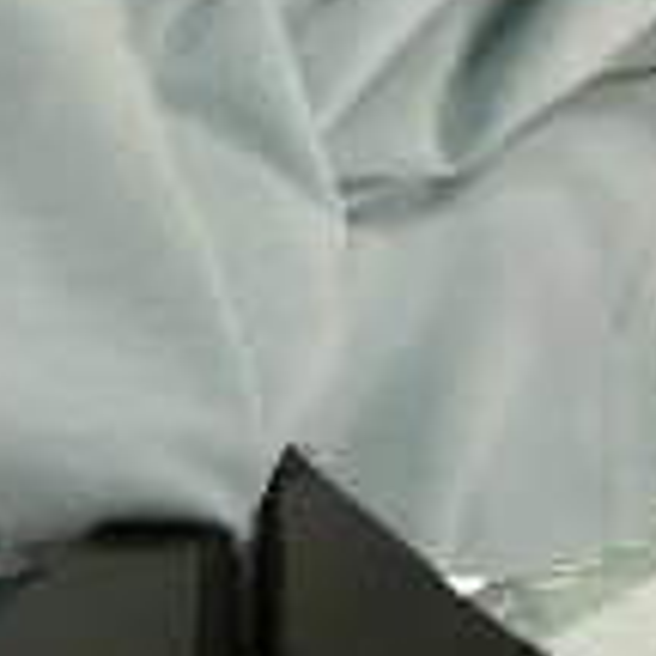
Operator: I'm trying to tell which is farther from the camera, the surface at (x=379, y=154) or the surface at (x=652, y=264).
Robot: surface at (x=652, y=264)
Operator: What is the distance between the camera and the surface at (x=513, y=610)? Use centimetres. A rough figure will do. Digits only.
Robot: 42
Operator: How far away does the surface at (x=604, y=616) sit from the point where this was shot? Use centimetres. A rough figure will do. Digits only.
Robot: 44
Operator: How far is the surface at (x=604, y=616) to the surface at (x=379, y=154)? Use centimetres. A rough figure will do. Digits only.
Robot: 18
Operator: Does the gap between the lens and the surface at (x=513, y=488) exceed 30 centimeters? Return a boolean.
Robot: True
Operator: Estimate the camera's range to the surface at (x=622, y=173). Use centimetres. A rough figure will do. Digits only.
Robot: 42
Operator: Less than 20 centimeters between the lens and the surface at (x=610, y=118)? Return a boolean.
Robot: False
